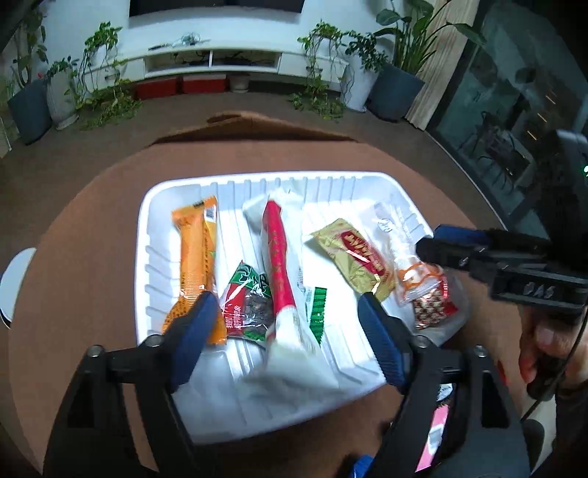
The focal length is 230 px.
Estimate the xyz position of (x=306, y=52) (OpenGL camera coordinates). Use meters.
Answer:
(0.138, 1.254, -1.173)

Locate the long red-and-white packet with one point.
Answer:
(279, 265)

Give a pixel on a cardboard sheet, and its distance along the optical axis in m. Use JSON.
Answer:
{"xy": [250, 129], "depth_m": 0.276}

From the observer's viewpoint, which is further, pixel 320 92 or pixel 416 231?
pixel 320 92

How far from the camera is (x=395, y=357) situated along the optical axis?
63 mm

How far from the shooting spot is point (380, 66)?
50.43 inches

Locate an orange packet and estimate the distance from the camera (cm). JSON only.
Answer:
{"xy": [195, 254], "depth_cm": 15.1}

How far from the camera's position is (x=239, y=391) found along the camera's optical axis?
11.6cm

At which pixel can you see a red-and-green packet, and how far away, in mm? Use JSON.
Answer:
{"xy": [250, 305], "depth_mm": 144}

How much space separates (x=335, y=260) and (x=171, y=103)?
5.208ft

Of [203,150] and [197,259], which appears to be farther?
[203,150]

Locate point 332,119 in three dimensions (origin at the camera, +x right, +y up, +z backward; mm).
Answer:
(322, 819, -1424)

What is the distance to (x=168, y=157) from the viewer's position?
23.9 cm

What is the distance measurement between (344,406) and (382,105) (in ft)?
6.674

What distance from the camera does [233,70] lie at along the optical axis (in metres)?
1.227

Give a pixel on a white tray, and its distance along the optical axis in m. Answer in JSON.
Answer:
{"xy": [176, 191], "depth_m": 0.176}

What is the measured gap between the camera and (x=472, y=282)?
9.15 inches

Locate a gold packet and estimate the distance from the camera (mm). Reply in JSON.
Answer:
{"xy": [353, 254], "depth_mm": 192}

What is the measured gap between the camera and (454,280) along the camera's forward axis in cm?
17.6

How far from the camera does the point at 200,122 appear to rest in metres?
1.098

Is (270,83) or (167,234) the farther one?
(270,83)

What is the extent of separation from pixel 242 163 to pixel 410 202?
206 mm

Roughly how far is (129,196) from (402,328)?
254 mm
